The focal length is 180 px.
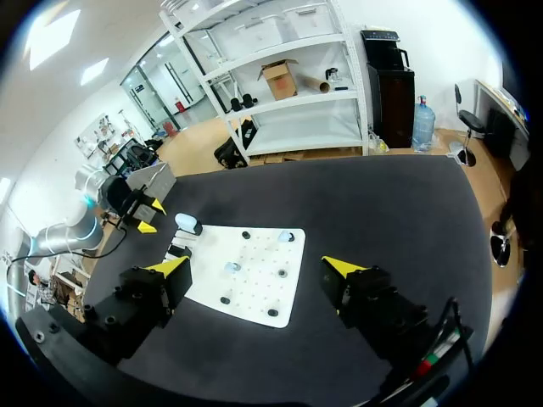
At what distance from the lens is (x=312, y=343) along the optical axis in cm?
16.7

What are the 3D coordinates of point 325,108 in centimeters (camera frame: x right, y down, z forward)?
(63.8, -89.3, 154.6)

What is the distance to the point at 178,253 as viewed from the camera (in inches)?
12.73

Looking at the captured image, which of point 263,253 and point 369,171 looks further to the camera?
point 369,171

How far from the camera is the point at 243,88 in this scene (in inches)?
61.55

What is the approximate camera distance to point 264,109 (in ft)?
4.17

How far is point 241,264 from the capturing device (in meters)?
0.28

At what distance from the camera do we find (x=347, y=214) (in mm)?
275

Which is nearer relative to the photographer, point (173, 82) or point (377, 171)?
point (377, 171)

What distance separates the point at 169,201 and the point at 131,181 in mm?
356

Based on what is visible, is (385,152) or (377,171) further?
(385,152)

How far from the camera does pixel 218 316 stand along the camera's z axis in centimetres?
23.6

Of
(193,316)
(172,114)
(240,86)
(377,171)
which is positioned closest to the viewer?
(193,316)

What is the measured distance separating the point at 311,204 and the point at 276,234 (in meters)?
0.08

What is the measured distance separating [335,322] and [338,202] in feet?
0.65

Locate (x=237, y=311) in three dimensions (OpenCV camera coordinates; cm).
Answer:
(-3.5, 17.2, 23.0)

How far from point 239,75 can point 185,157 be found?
1651mm

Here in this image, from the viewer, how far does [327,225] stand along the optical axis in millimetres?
276

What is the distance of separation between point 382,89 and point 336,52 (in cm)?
53.0

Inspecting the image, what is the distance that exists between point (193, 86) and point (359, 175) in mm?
3890

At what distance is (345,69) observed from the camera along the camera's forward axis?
113.6 cm

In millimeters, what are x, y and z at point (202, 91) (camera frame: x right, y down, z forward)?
(-1247, -2267, 3179)

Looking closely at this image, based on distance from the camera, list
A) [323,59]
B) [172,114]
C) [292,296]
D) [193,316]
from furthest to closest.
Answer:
[172,114], [323,59], [193,316], [292,296]
